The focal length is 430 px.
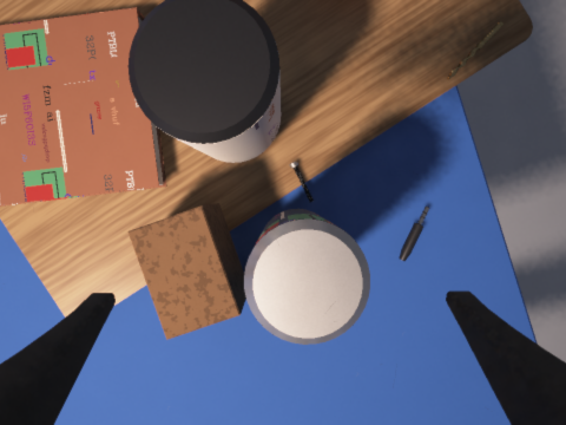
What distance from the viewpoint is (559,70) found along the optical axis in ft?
3.887

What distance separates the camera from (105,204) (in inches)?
12.03

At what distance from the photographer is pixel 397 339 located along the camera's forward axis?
1.026 feet

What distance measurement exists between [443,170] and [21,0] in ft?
1.059

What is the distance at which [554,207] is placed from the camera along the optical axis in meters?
1.201

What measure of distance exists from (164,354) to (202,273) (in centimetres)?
11.0

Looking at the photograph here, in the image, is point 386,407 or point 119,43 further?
point 386,407

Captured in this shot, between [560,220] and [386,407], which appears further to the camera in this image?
[560,220]

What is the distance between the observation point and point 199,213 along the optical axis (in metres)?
0.238

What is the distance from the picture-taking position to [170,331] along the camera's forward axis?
0.241 meters

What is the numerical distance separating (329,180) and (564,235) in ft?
3.831

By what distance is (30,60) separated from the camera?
28.2 centimetres

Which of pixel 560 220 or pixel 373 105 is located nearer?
pixel 373 105

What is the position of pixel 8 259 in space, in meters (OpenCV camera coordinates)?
(-0.202, 0.034, 0.310)

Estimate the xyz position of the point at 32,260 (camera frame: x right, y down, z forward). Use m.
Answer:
(-0.182, 0.035, 0.307)

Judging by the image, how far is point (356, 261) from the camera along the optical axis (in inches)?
6.91

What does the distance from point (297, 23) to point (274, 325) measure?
0.715 ft
